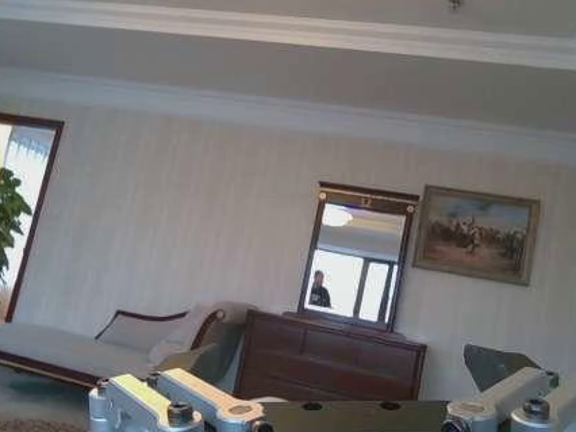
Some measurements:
> I need the actual distance from the point at (457, 159) to the point at (390, 226), not the on-screen one. Reply in plain English.
Going straight from the point at (457, 159) to the point at (390, 226) covers 0.69 m.
> Is the gap between the camera and the point at (283, 191) smaller than 9 m?
yep
> What is the distance between the camera and the point at (400, 313)? Reply in plain English.
The estimated depth of the point at (400, 313) from the camera is 3.67 m.
> need distance the point at (400, 313) to the point at (511, 248)
Reply in plain English.
As the crow flies, the point at (400, 313) to the point at (511, 248) is 0.88 m.
> Tell me if the point at (390, 226) is beyond 2.8 m from the camera.
yep
> Please verify whether the lens is less than 8 m from the point at (528, 249).
yep
> The point at (27, 171) is how far from the point at (528, 249)? Reply in plain English.
Going straight from the point at (528, 249) to the point at (27, 171) covers 4.19 m.
